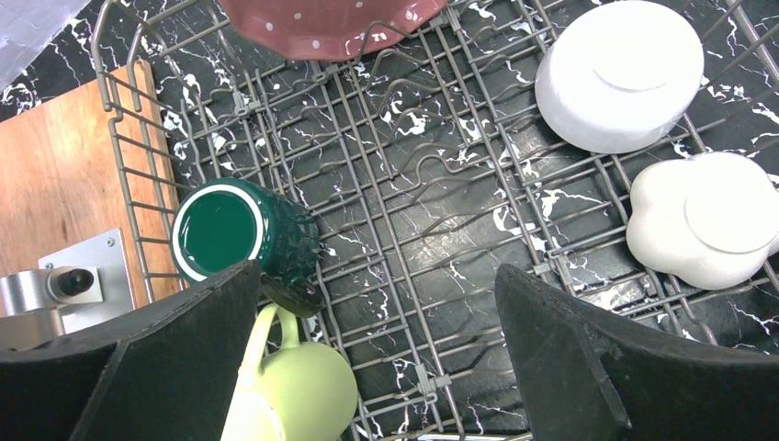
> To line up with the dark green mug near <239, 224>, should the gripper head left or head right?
Left
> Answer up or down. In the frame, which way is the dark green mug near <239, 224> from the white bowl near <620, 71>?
Down
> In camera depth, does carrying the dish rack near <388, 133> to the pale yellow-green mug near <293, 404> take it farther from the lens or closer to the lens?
Closer
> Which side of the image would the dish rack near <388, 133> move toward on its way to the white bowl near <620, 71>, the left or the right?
Right
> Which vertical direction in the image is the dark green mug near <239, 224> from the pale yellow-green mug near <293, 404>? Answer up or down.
Up
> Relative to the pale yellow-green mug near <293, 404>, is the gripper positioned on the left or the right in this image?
Right
